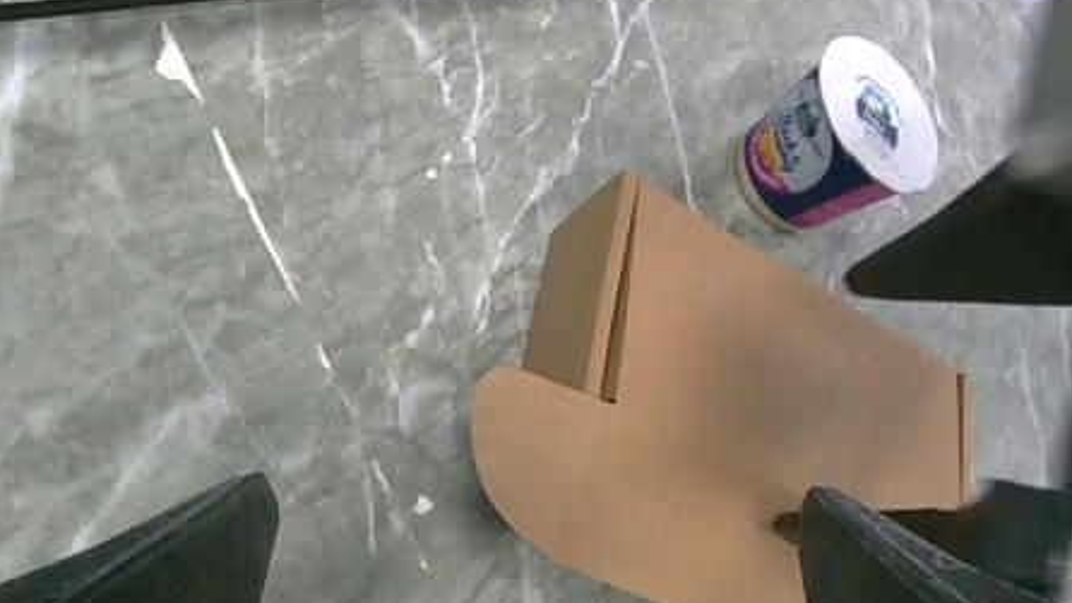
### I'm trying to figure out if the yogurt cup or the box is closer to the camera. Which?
The box

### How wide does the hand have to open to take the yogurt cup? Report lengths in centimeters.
5.8 centimeters

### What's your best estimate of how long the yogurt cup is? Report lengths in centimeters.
8.7 centimeters

